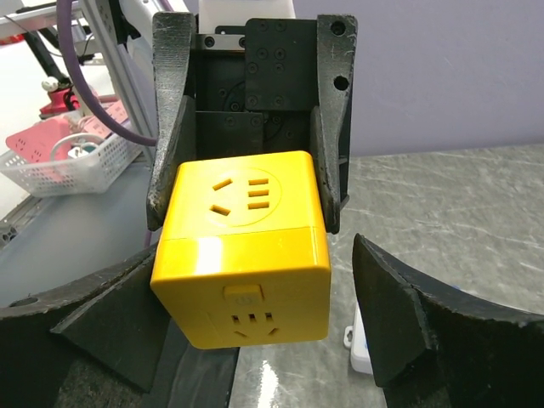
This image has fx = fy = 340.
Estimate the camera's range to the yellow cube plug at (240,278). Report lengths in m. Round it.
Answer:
0.10
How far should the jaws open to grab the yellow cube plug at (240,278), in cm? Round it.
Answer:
6
